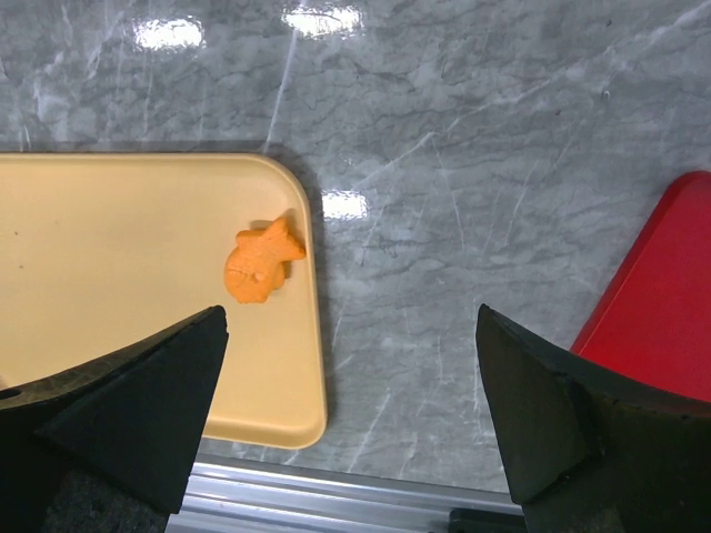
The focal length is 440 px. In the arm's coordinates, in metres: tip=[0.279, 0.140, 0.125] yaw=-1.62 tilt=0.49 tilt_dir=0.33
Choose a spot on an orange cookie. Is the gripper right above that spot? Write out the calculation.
Orange cookie: pixel (256, 272)
Spot straight below the gripper: (396, 216)
Offset right in the picture ≈ -0.082 m
Offset up in the picture ≈ -0.035 m
Picture right, in the arm's axes = (cos(yaw), sin(yaw)) = (cos(-1.62), sin(-1.62)) = (-0.049, -0.999)
Picture up, in the arm's axes = (-sin(yaw), cos(yaw)) = (0.999, -0.049)
Move = offset right × picture right + offset up × picture up = -0.082 × (-0.049, -0.999) + (-0.035) × (0.999, -0.049) = (-0.031, 0.084) m
Goal = tip + move = (0.279, 0.140) + (-0.031, 0.084) = (0.248, 0.224) m
Distance to move = √((-0.031)² + 0.084²) = 0.090 m
Lined up (within 0.02 m)? 0.090 ≥ 0.02, so no
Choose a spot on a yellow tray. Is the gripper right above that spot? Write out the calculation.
Yellow tray: pixel (117, 243)
Spot straight below the gripper: (396, 216)
Offset right in the picture ≈ -0.189 m
Offset up in the picture ≈ -0.029 m
Picture right, in the arm's axes = (cos(yaw), sin(yaw)) = (cos(-1.62), sin(-1.62)) = (-0.049, -0.999)
Picture up, in the arm's axes = (-sin(yaw), cos(yaw)) = (0.999, -0.049)
Move = offset right × picture right + offset up × picture up = -0.189 × (-0.049, -0.999) + (-0.029) × (0.999, -0.049) = (-0.020, 0.190) m
Goal = tip + move = (0.279, 0.140) + (-0.020, 0.190) = (0.259, 0.330) m
Distance to move = √((-0.020)² + 0.190²) = 0.191 m
Lined up (within 0.02 m)? 0.191 ≥ 0.02, so no
